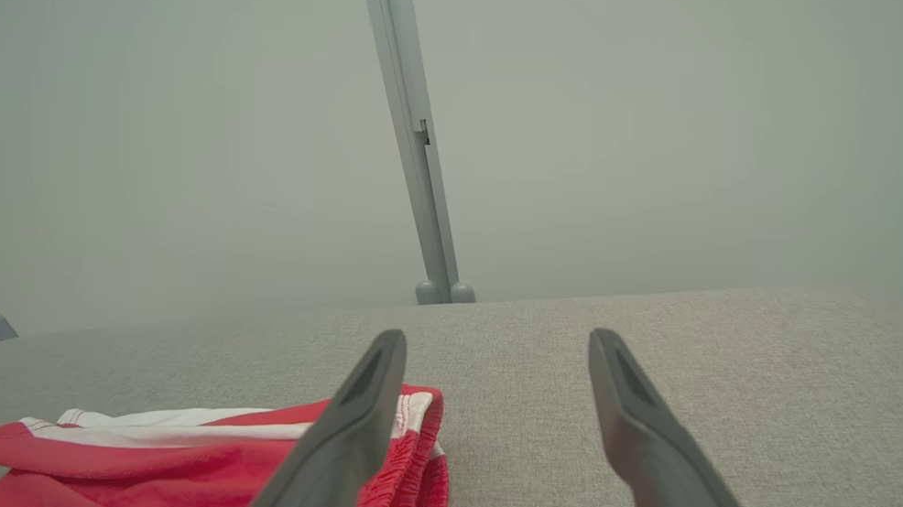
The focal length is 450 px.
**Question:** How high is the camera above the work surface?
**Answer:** The camera is at 20.5cm.

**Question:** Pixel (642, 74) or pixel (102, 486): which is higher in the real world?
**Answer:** It's pixel (642, 74).

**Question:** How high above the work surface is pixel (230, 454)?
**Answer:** Its height is 3.5cm.

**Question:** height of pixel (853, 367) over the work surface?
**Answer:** Its height is 0.0cm.

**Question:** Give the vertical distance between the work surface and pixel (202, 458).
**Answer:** It's 3.3cm up.

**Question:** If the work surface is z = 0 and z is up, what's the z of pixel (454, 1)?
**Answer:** Its height is 28.5cm.

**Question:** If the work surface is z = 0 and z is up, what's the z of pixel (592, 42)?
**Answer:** It's 22.4cm up.

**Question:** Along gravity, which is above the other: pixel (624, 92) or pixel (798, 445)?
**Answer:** Pixel (624, 92) is higher.

